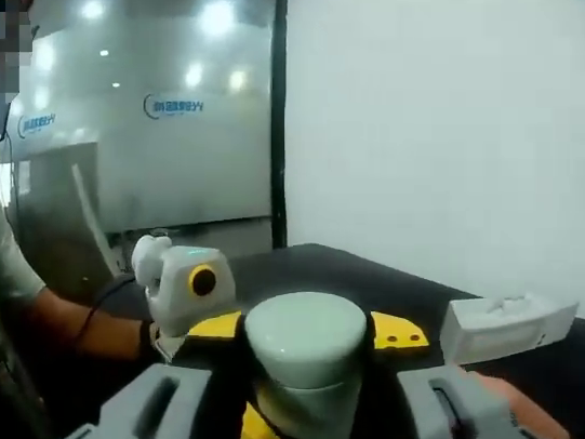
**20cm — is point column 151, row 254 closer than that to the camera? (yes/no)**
Yes

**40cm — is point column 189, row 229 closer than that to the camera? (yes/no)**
No

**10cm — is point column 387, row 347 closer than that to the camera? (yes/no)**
Yes

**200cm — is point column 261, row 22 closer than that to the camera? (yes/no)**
Yes

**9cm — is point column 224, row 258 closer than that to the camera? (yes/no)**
No

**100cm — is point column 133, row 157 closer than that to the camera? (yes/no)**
Yes

